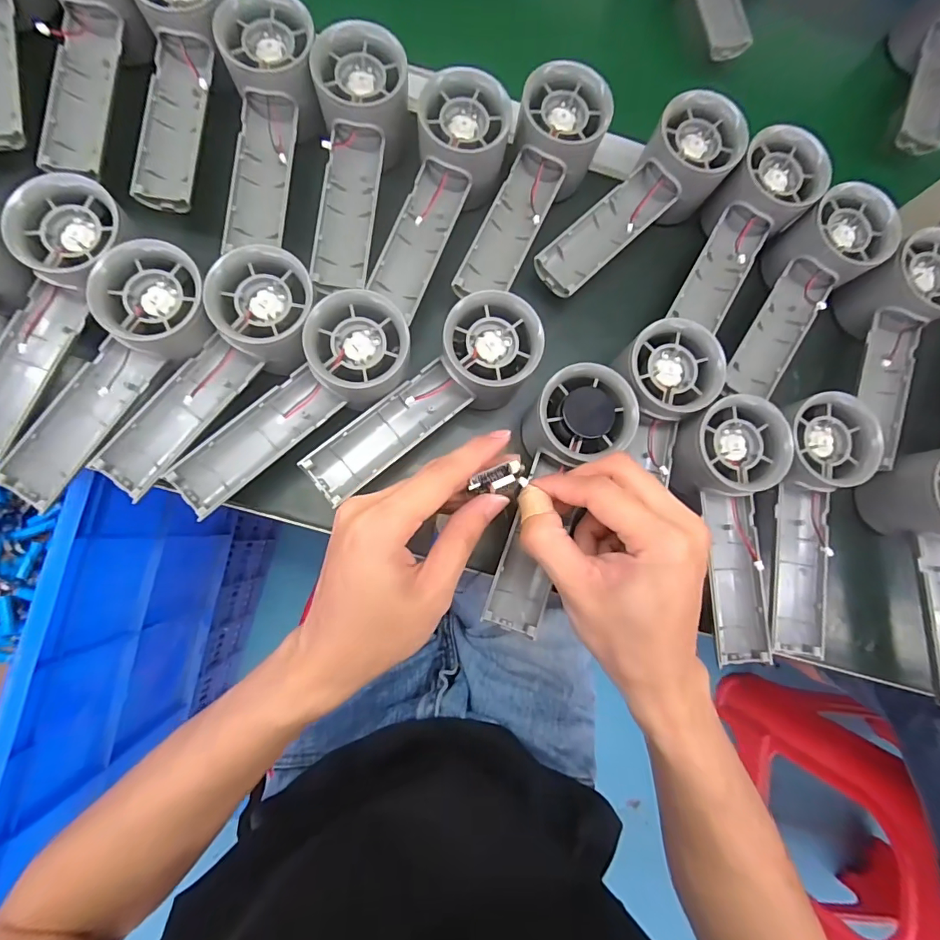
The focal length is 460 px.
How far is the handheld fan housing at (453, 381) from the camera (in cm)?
27.1
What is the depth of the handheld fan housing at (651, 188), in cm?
31.5
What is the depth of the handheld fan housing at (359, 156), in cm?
28.3
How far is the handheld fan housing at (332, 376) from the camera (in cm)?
26.9
